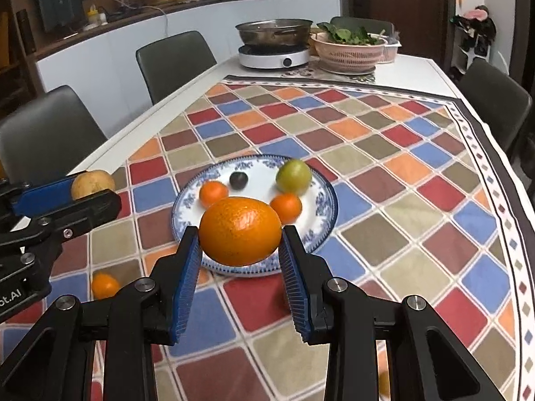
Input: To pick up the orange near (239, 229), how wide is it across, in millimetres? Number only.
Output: 36
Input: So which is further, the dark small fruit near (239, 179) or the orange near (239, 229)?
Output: dark small fruit
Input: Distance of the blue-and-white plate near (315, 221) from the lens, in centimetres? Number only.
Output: 31.9
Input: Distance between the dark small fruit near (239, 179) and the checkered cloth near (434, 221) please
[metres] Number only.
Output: 0.283
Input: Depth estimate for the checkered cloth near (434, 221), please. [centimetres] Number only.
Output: 29.2
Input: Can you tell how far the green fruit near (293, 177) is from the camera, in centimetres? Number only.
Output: 34.9
